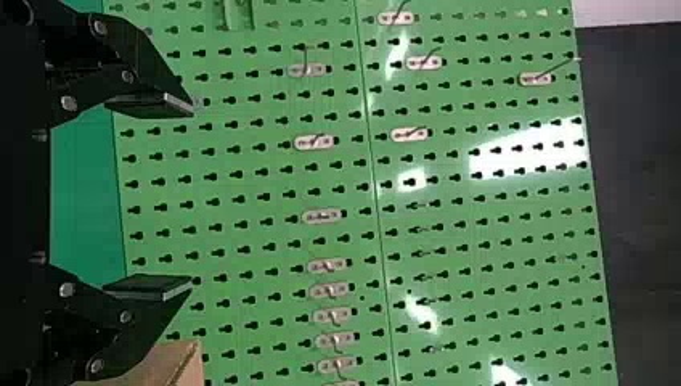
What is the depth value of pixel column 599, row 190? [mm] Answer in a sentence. From the lens, pixel column 599, row 190 is about 1578 mm away.
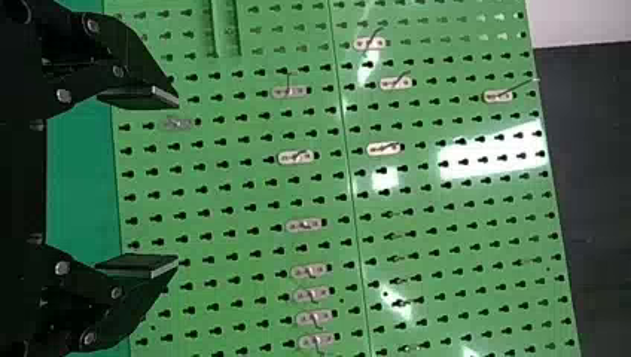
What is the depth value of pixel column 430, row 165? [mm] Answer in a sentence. From the lens, pixel column 430, row 165 is about 729 mm away.
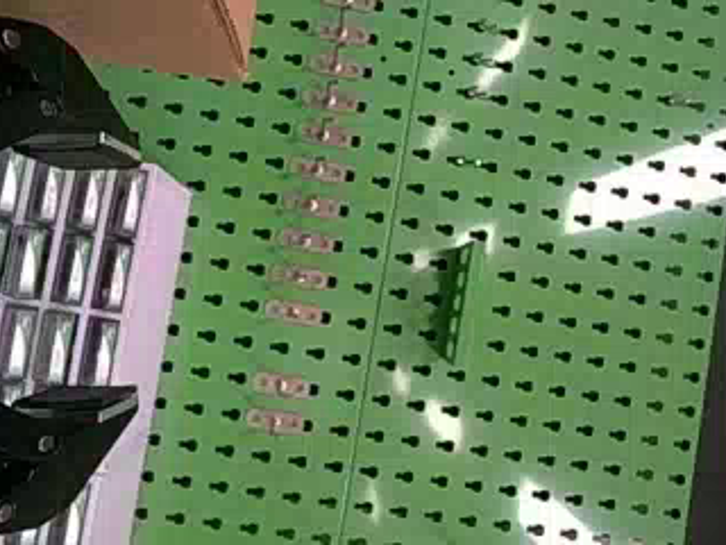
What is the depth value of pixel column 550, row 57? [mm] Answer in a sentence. From the lens, pixel column 550, row 57 is about 710 mm away.
